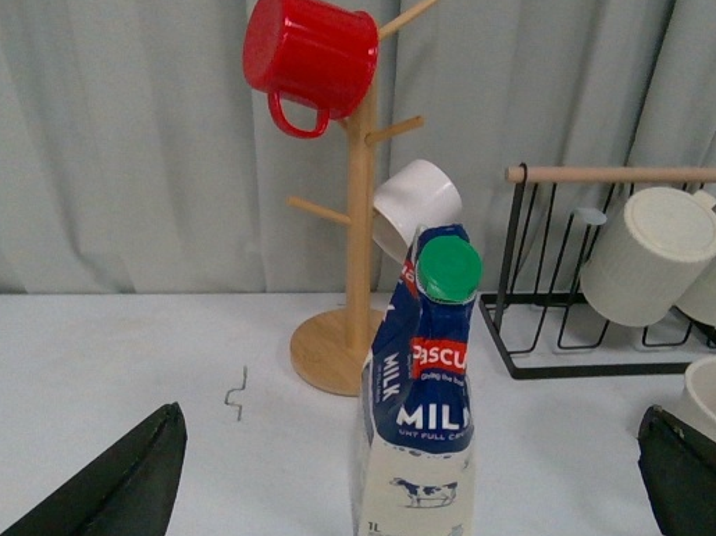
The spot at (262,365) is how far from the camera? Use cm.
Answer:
51.3 centimeters
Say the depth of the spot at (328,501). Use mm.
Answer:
383 millimeters
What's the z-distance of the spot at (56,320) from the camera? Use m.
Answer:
0.574 meters
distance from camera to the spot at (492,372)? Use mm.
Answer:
515 millimeters
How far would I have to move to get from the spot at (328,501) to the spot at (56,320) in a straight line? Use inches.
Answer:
14.5 inches
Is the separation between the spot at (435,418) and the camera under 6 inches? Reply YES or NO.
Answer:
NO
